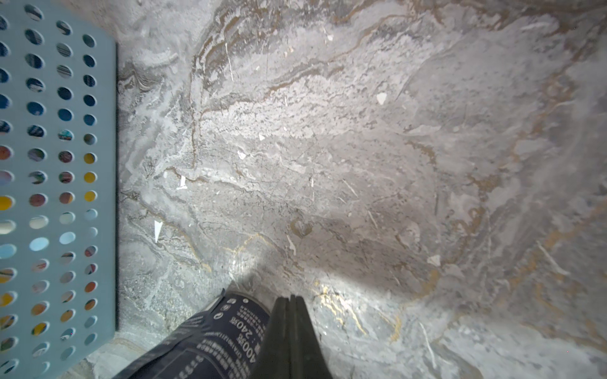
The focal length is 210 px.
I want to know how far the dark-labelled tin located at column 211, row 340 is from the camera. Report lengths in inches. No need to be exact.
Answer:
4 in.
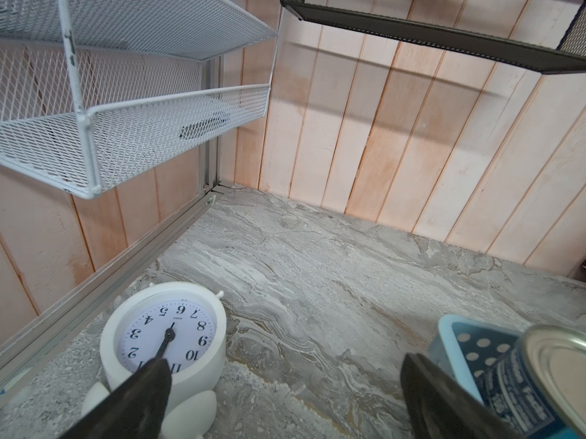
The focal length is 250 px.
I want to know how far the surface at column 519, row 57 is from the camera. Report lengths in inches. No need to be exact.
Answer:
11 in.
